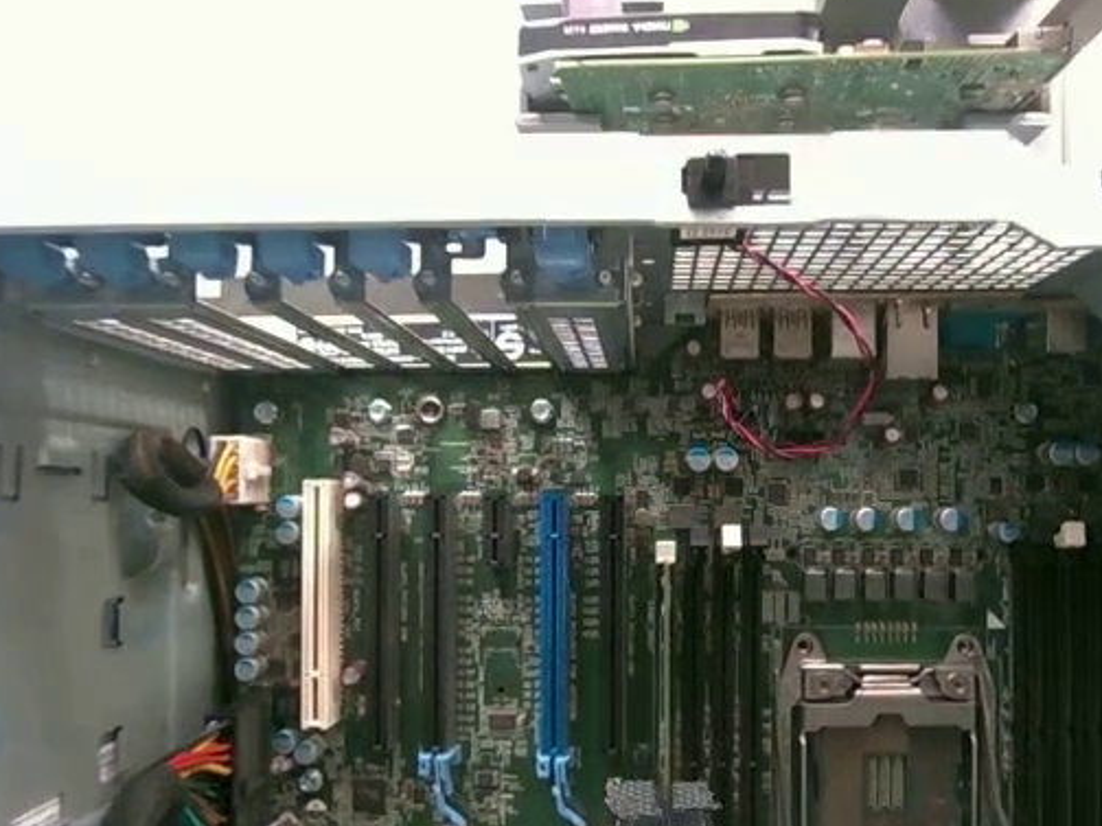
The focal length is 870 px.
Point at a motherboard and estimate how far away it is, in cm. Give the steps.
Location: (548, 612)
Edges: (238, 645), (1010, 601)
Size in pixels = √((1010 − 238)² + (645 − 601)²) = 773 px
Real size ≈ 27.4 cm
Depth = focal length × real size ÷ size in pixels = 870 × 27.4 ÷ 773 = 30.8 cm
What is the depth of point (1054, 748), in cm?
29.9
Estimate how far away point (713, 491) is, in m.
0.308
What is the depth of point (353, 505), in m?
0.302
